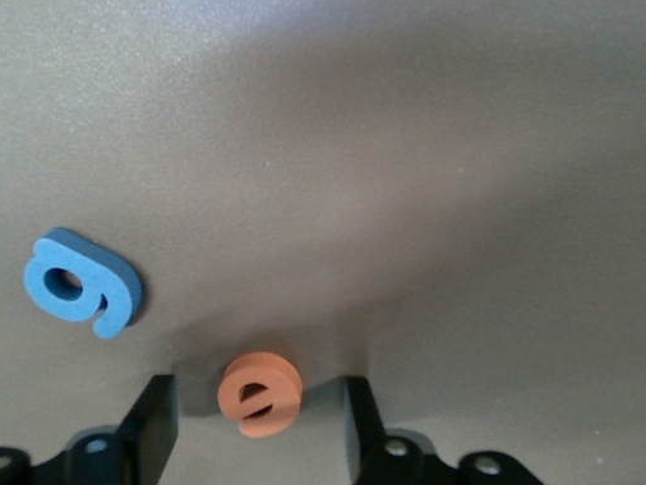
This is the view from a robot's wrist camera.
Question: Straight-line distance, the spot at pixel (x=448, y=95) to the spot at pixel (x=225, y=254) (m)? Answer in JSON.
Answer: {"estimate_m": 0.074}

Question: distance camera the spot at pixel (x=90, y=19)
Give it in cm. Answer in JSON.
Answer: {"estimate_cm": 11.9}

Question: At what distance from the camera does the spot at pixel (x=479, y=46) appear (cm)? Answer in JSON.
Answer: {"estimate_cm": 11.9}

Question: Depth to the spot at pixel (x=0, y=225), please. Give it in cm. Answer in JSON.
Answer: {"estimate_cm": 14.1}

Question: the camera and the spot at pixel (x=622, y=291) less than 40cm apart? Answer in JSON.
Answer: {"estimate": true}

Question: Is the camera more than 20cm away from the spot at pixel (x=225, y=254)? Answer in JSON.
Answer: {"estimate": false}

